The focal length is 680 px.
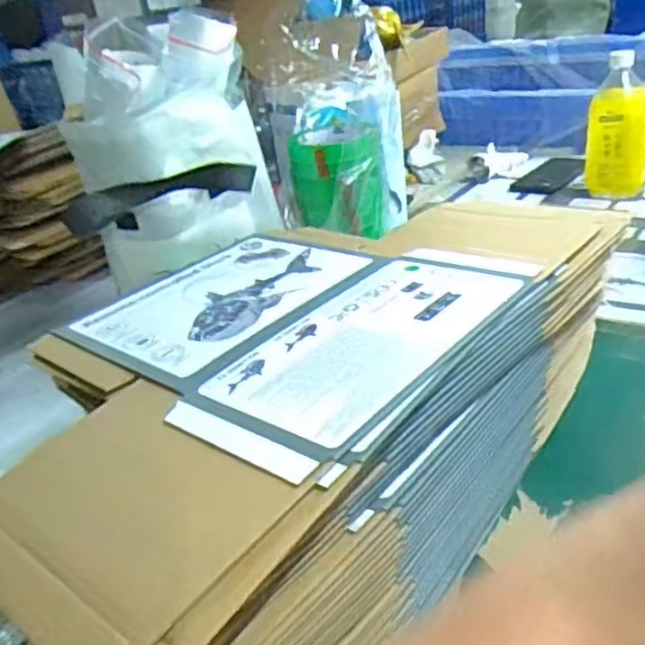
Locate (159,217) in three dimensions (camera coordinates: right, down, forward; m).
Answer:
(-0.146, -0.094, 0.609)

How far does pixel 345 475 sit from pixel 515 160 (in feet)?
3.296

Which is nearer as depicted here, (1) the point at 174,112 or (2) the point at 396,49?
(1) the point at 174,112

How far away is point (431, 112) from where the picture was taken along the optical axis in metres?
1.266

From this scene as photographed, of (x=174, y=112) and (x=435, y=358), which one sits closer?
(x=435, y=358)

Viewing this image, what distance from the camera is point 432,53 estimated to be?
4.050ft

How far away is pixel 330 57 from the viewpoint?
70.0 centimetres

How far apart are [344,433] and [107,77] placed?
15.60 inches

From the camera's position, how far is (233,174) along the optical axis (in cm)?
57.3

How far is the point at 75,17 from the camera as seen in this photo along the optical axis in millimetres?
1041

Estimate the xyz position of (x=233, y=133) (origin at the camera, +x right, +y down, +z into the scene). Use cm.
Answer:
(-8.2, -17.4, 62.5)

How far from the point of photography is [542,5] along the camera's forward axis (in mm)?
1944

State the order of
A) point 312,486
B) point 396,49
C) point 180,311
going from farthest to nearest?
point 396,49 > point 180,311 > point 312,486

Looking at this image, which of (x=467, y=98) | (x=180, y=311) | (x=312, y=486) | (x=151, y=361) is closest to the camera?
(x=312, y=486)

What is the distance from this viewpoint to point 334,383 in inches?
13.69

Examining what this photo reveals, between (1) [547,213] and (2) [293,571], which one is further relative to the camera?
(1) [547,213]

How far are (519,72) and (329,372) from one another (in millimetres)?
1609

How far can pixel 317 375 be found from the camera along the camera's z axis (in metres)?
0.357

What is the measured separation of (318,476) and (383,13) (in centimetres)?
114.6

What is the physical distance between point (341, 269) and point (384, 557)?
0.209 metres

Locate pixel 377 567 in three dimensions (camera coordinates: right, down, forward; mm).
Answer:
(27, 120, 331)

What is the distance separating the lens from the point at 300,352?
0.381m

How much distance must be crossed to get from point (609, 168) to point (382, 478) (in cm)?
77.9
